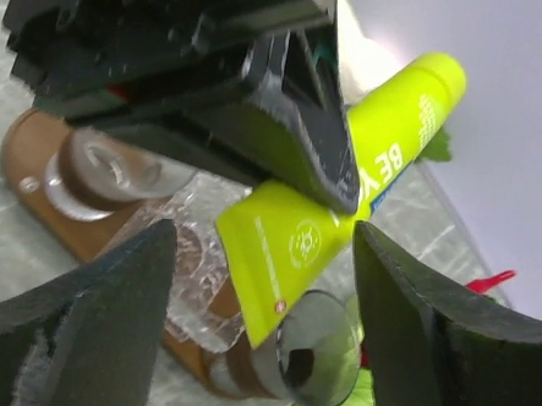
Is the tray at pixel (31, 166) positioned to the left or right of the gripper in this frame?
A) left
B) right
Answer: A)
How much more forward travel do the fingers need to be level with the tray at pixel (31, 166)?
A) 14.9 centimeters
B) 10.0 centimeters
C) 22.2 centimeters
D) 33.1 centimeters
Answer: A)
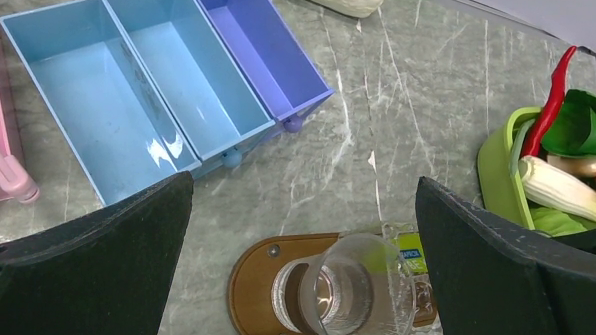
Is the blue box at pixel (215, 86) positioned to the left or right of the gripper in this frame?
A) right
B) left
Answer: B)
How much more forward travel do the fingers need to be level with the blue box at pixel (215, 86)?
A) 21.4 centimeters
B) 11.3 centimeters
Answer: A)
